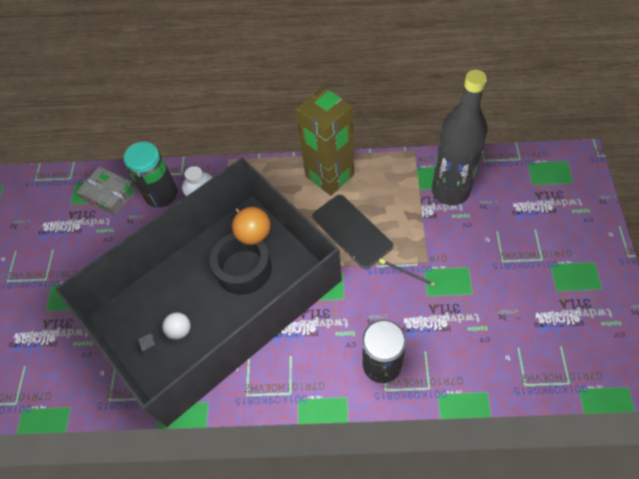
At what distance from the camera does the box located at 107,191 appear in meters? Answer in a sentence.
It's roughly 1.171 m from the lens.
How far off is the phone located at 352,232 from the box located at 107,191 in meters? Tell me briefly.
approx 0.485 m
In three-dimensional space, how far apart are the spot at pixel 155,183 and the jar located at 150,174 in meters? Answer in a sentence.
It's about 0.028 m.
Find the depth of the phone located at 352,232. Answer in meters. Tell me briefly.
Estimated at 1.111 m.
